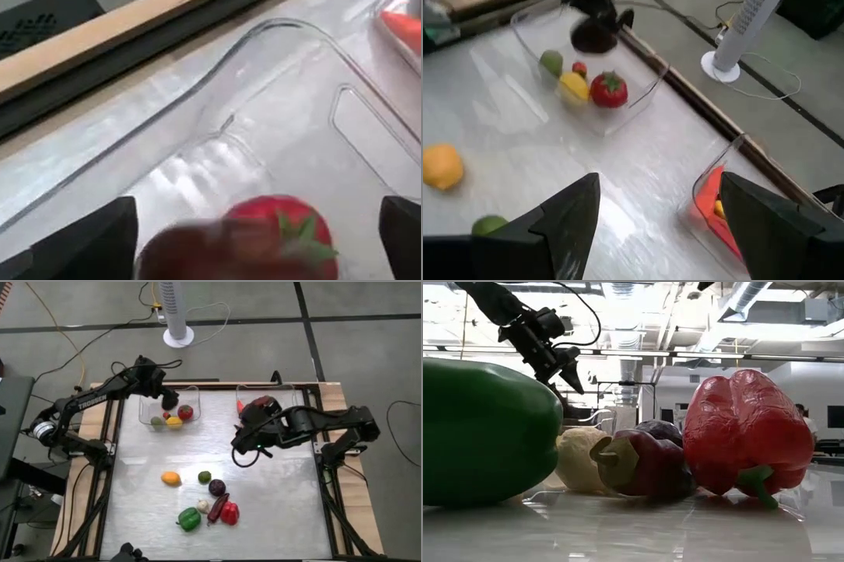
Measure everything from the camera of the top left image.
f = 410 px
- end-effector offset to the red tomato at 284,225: right by 21 millimeters, then down by 53 millimeters, then forward by 85 millimeters
